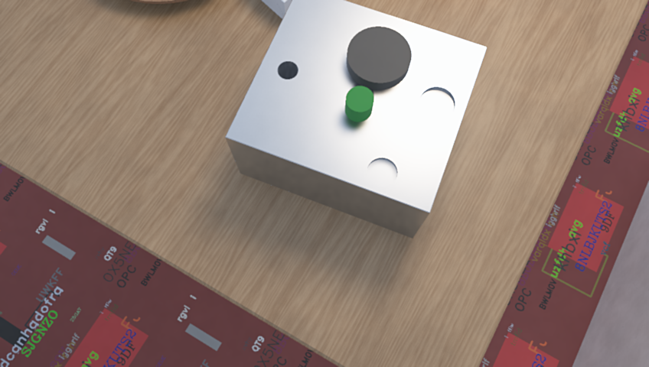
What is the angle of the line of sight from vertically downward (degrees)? 19
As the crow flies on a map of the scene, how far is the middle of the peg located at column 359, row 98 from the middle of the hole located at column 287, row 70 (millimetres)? 62
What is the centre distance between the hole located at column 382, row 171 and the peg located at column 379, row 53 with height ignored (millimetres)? 89
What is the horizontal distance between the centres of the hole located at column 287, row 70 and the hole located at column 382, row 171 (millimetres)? 107
